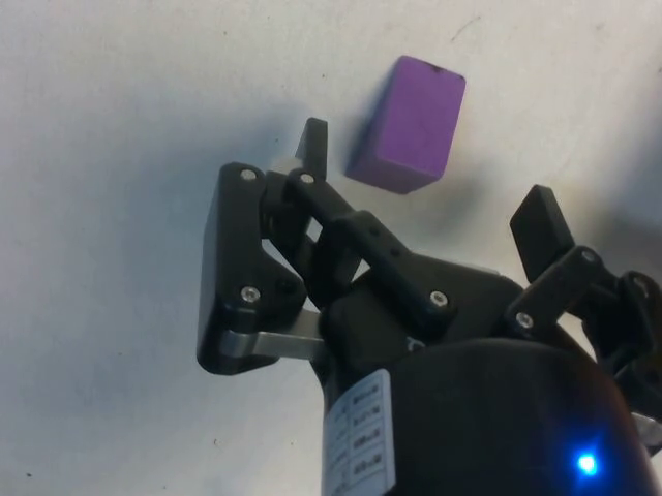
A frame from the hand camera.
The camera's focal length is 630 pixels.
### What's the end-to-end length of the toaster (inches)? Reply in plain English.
This image doesn't seem to have a toaster in it.

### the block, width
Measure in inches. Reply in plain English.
Maybe 1.4 inches.

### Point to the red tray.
I can't see the red tray here.

